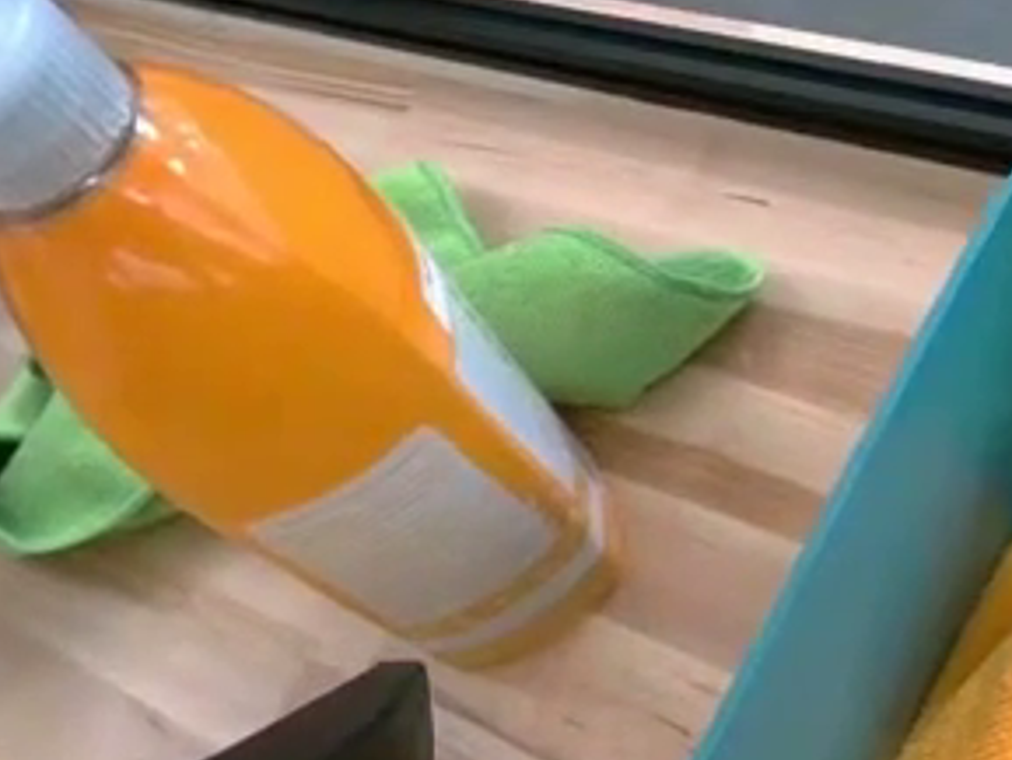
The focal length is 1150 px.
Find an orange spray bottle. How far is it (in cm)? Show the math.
Location: (257, 337)
Opposite edges: (27, 333), (232, 89)
Size in pixels = sqrt((232 - 27)^2 + (333 - 89)^2) = 319 px
Physical size: about 5.9 cm
Distance from the camera = focal length * physical size / size in pixels = 1150 * 5.9 / 319 = 21.3 cm
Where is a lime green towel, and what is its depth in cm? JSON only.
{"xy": [600, 313], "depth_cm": 35.1}
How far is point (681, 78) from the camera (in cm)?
41.5
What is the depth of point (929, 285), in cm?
36.8
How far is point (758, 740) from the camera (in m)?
0.214
